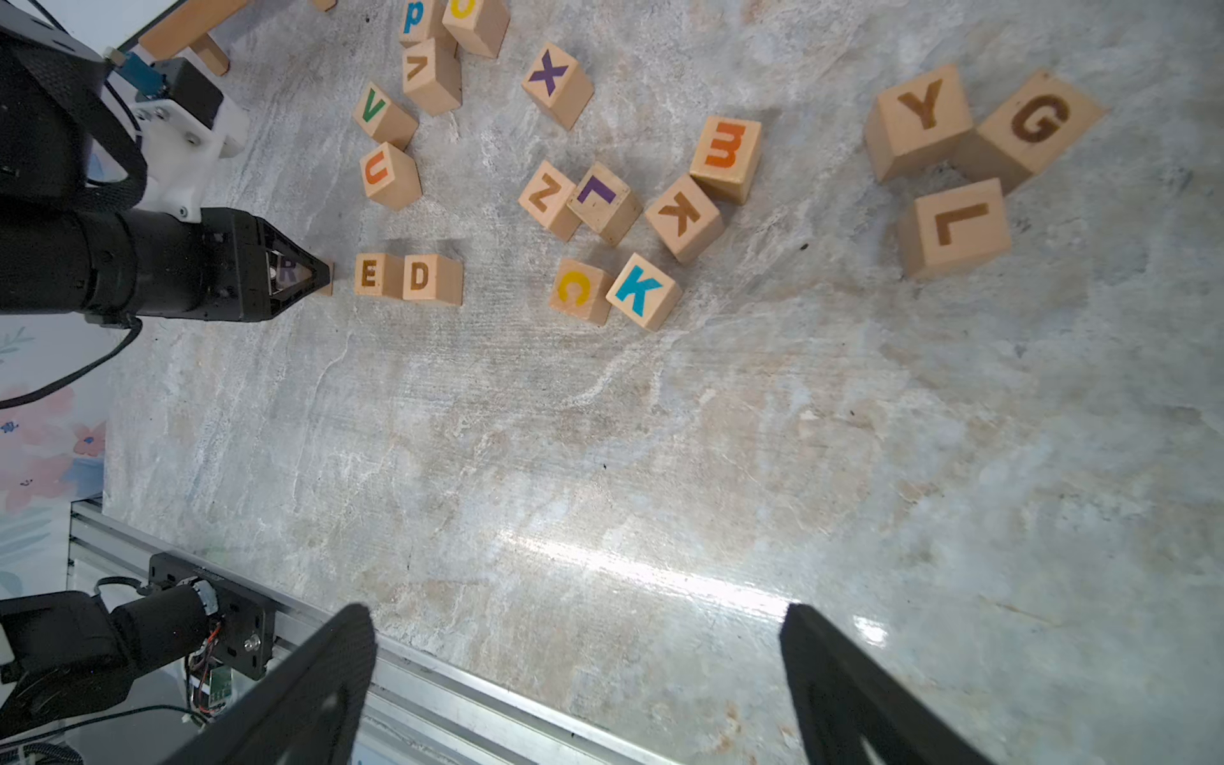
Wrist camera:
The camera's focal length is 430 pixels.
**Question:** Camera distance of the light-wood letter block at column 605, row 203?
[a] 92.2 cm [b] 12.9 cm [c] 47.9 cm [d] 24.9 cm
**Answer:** d

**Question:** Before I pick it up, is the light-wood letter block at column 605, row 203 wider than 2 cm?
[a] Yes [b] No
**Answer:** a

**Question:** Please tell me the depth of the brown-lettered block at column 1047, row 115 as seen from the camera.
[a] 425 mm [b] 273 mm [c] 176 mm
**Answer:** c

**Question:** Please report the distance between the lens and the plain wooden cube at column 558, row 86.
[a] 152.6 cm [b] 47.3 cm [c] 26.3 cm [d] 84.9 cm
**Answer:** c

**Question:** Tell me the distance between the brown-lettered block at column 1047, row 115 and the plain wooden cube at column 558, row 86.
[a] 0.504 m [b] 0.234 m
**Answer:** b

